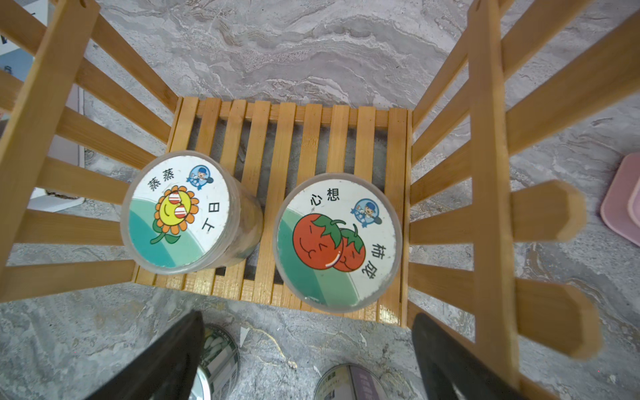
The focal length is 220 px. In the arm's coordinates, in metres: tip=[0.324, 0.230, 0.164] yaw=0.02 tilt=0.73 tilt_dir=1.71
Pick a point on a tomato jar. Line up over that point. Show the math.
Tomato jar: pixel (337, 242)
Where the gripper would land: (315, 305)
Error right in the picture ≈ 0.015 m
Error up in the picture ≈ 0.035 m
Picture right, in the arm's axes = (cos(yaw), sin(yaw)) = (cos(0.02), sin(0.02)) = (1.000, 0.020)
Picture up, in the arm's axes = (-sin(yaw), cos(yaw)) = (-0.020, 1.000)
Move = error right × picture right + error up × picture up = 0.015 × (1.000, 0.020) + 0.035 × (-0.020, 1.000) = (0.014, 0.035) m
New position = tip + move = (0.324, 0.230) + (0.014, 0.035) = (0.338, 0.265) m
Length of the move = √(0.014² + 0.035²) = 0.038 m
Lined up already (within 0.02 m)? 0.038 ≥ 0.02, so no
